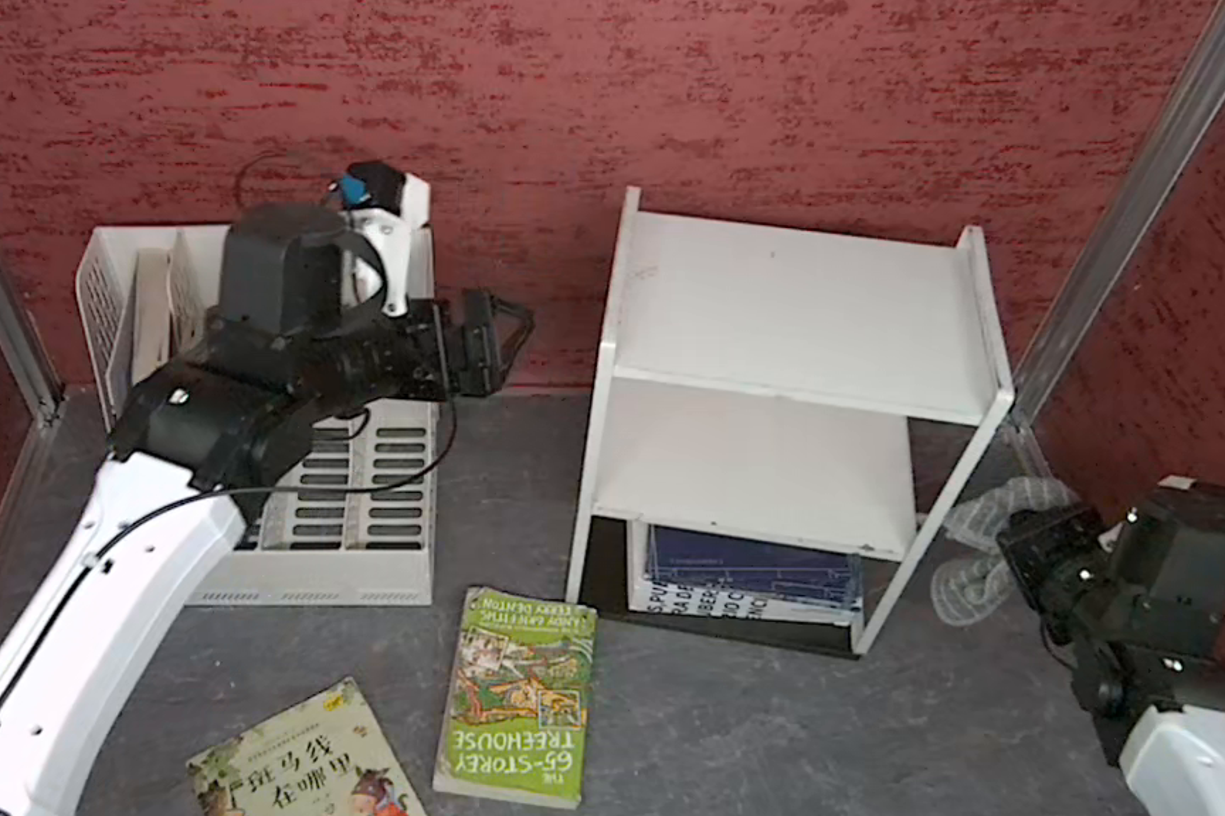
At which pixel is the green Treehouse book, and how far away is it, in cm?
(518, 720), 93.4 cm
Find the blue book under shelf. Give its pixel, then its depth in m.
(694, 570), 0.976 m
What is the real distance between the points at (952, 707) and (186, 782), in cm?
72.5
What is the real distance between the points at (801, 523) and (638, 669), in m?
0.219
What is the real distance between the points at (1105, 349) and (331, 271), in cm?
95.4
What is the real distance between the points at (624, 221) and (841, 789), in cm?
54.0
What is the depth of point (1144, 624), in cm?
62.8
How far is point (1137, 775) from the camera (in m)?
0.571
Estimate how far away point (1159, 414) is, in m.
1.030
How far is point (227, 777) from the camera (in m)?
0.922
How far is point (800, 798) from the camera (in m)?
0.922
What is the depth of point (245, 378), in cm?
54.4
